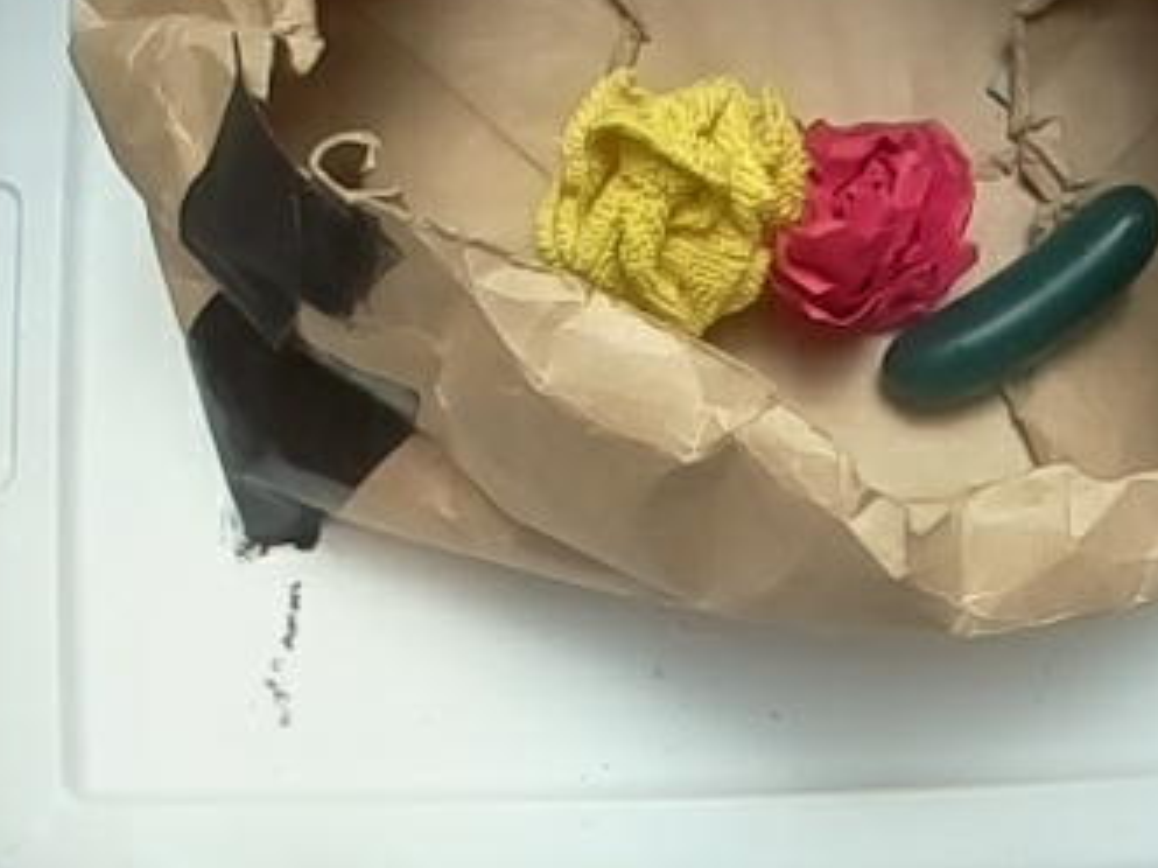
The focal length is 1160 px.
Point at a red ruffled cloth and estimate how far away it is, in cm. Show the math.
Pixel: (876, 222)
Edge pixels: (870, 122), (876, 332)
Apparent size = sqrt((876 - 870)^2 + (332 - 122)^2) = 210 px
Real size ≈ 4.8 cm
Distance = focal length * real size / apparent size = 1160 * 4.8 / 210 = 26.5 cm
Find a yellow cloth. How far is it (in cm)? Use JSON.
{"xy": [666, 190], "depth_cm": 24.5}
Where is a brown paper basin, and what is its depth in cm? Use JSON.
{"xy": [624, 467], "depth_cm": 18.6}
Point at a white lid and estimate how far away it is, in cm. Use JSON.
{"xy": [799, 729], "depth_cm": 28.5}
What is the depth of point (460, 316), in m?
0.18
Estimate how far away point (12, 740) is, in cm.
29.1
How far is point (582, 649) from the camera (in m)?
0.29
